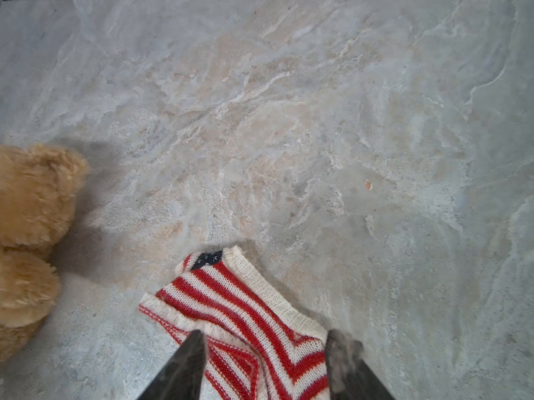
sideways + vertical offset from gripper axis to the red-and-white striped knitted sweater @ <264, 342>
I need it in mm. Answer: right 6, down 101
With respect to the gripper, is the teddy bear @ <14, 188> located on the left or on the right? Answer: left
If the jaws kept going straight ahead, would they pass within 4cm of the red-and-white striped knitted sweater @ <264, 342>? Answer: No.
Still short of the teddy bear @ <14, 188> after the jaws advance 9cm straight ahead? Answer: Yes.
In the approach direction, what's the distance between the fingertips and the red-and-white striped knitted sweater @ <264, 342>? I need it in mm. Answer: 73
